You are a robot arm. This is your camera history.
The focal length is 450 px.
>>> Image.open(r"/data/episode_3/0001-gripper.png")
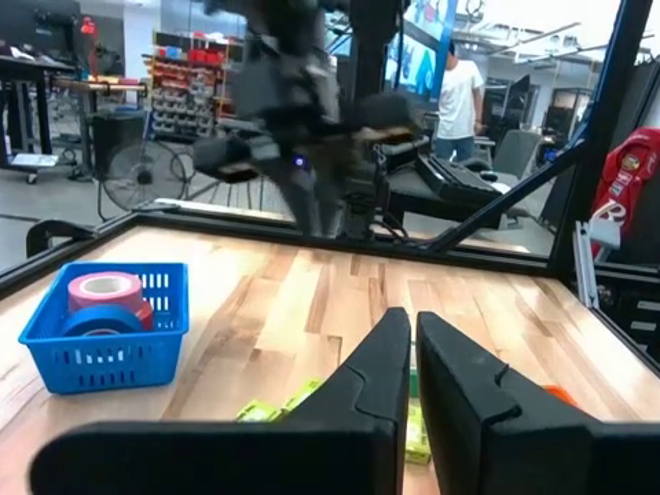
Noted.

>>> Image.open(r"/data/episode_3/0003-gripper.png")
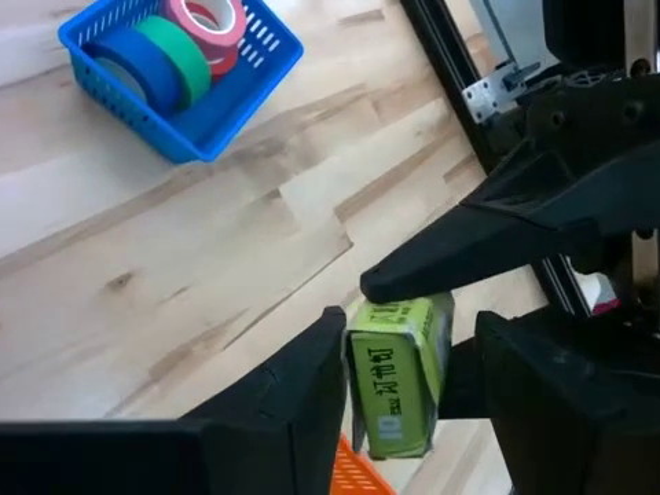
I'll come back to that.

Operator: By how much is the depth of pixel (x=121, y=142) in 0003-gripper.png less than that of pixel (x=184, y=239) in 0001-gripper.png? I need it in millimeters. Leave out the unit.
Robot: 470
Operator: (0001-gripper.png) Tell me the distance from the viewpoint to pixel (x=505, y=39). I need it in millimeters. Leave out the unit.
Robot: 4235
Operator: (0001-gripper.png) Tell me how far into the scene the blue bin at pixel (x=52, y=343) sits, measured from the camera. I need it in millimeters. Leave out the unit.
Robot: 358
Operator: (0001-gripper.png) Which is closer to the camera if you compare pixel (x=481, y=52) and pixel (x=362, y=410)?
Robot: pixel (x=362, y=410)
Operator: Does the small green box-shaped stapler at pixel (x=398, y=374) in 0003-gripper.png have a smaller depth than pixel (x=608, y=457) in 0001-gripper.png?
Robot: nope
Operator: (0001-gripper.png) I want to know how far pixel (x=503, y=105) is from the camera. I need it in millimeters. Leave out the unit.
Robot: 4389
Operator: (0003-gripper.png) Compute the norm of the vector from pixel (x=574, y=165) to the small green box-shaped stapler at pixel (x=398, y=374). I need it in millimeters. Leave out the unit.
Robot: 77
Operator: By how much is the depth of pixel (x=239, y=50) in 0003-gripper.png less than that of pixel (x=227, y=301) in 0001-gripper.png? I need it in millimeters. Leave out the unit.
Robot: 189
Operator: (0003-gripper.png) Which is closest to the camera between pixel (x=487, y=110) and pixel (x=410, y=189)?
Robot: pixel (x=410, y=189)
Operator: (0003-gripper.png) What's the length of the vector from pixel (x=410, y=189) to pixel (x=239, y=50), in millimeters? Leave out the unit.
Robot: 232
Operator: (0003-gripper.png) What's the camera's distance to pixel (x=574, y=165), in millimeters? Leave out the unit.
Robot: 114
